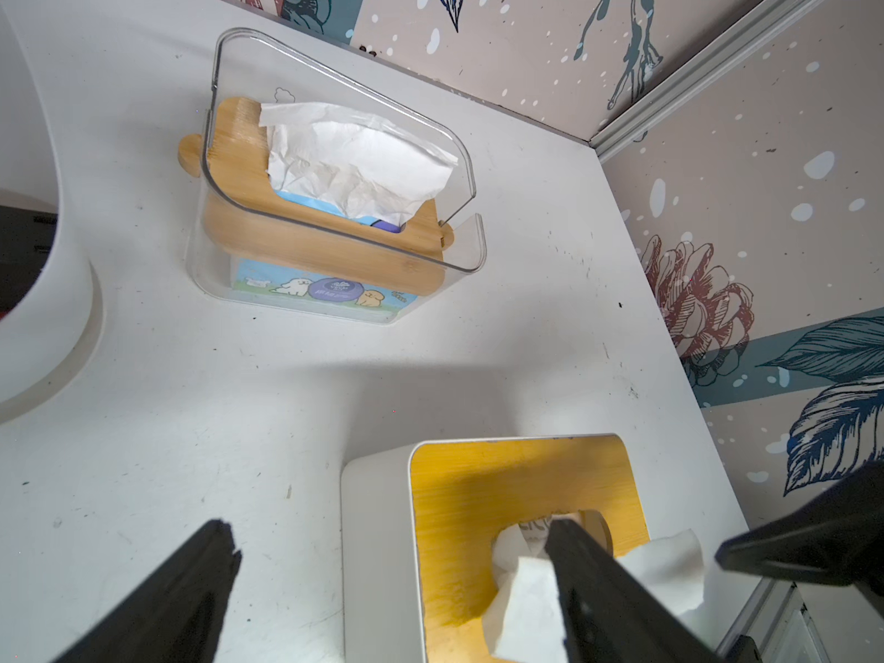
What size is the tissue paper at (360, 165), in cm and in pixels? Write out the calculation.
True span ≈ 11.7 cm
Opposite edges: (266, 133), (438, 193)
Span in the image = √((438 − 266)² + (193 − 133)²) = 182 px
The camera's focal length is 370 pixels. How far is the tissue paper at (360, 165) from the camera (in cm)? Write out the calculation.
Depth = focal length × true span / span in the image = 370 × 11.7 / 182 = 23.8 cm
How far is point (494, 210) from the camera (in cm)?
48.0
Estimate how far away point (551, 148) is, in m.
0.629
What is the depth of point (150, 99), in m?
0.285
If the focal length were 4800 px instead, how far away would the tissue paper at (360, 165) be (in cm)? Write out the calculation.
Depth = focal length × true span / span in the image = 4800 × 11.7 / 182 = 308.6 cm
